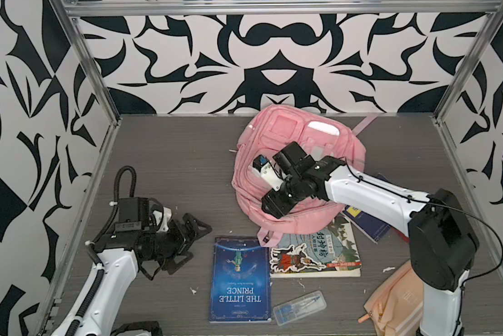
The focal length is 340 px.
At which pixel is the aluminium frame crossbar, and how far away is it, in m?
(70, 7), 0.950 m
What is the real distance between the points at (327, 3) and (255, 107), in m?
0.44
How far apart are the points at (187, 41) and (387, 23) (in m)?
0.61
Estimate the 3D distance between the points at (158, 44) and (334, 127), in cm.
61.7
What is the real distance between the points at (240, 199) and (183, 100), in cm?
47.1
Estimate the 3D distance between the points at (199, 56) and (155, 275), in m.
0.69
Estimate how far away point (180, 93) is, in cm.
121.3
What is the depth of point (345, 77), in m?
1.18
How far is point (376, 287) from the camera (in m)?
0.85
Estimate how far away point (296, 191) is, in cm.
75.6
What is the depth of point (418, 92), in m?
1.23
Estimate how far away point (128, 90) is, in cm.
120.7
